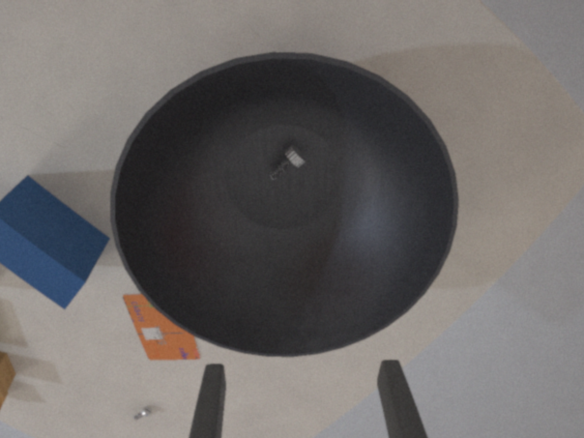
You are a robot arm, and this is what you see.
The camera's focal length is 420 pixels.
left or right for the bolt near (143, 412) left
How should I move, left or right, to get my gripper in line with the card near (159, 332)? left
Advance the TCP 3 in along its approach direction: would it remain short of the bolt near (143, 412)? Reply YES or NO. YES
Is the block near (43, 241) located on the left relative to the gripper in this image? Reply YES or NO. YES
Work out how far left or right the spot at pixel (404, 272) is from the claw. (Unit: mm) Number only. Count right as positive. 76
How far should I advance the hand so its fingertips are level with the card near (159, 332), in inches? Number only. 7
